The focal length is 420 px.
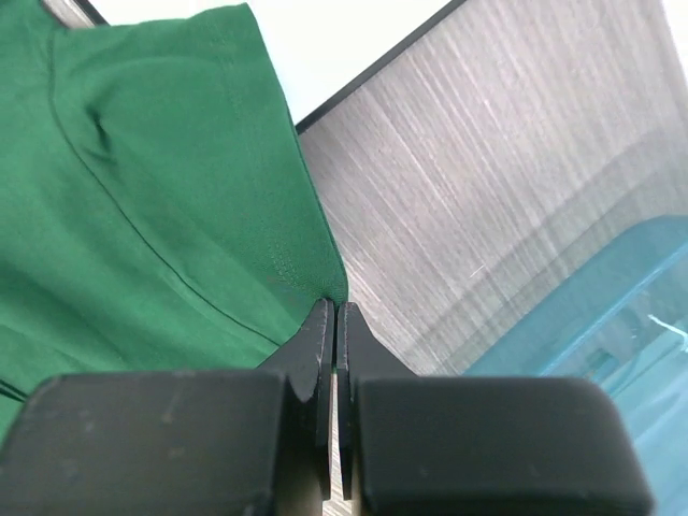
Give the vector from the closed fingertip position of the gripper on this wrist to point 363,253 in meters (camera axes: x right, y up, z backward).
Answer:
(0.015, 0.021, -0.127)

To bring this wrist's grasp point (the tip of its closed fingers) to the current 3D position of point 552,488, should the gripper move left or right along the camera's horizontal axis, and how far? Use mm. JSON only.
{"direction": "right", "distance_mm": 17}

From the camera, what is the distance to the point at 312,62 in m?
0.231

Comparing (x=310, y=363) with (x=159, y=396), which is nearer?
(x=159, y=396)

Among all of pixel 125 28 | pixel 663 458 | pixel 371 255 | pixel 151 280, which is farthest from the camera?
pixel 663 458

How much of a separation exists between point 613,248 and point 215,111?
301 mm

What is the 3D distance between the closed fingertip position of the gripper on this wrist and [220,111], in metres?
0.123

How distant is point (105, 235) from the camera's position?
228mm

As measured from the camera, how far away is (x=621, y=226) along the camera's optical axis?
32.3 cm

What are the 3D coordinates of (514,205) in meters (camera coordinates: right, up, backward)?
(0.118, 0.036, -0.293)

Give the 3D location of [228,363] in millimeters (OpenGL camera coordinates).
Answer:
(-71, -65, -255)

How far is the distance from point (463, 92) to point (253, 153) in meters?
0.139

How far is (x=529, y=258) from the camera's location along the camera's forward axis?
0.310 m

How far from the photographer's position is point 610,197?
31.2cm

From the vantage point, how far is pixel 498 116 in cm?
27.1

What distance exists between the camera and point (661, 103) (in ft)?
0.978

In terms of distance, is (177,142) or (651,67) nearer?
(177,142)

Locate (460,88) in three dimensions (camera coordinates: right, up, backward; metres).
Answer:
(0.071, 0.104, -0.259)

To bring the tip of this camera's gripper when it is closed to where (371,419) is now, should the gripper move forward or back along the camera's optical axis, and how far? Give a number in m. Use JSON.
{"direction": "back", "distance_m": 0.115}

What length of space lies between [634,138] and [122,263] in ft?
1.156

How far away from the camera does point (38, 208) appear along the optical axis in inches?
8.48

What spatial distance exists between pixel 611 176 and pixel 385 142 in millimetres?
178

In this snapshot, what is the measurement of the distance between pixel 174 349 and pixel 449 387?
0.247m

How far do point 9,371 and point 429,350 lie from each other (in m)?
0.267

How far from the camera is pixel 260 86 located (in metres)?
0.207

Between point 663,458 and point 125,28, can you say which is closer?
point 125,28

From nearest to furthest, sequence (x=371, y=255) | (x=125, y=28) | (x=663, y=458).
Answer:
(x=125, y=28)
(x=371, y=255)
(x=663, y=458)
